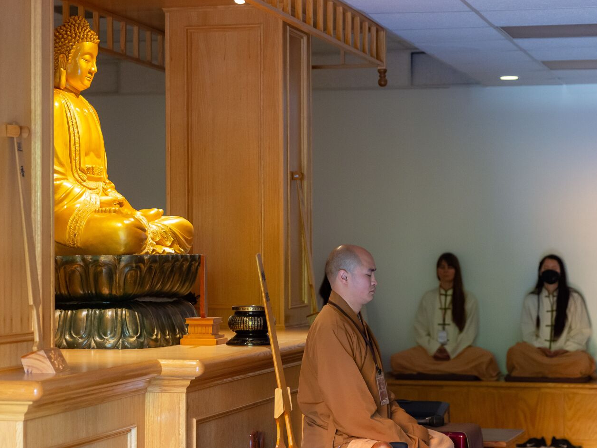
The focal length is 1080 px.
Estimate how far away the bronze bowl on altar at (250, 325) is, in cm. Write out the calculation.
Edge pixels: (228, 325), (267, 325)
True size: about 15.4 cm
Size in the image = 267 - 228 = 39 px
Distance = focal length * true size / size in the image = 1080 * 15.4 / 39 = 426.5 cm
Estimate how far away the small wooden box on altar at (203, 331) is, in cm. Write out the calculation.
Edge pixels: (180, 339), (227, 339)
True size: about 17.8 cm
Size in the image = 227 - 180 = 47 px
Distance = focal length * true size / size in the image = 1080 * 17.8 / 47 = 409.0 cm
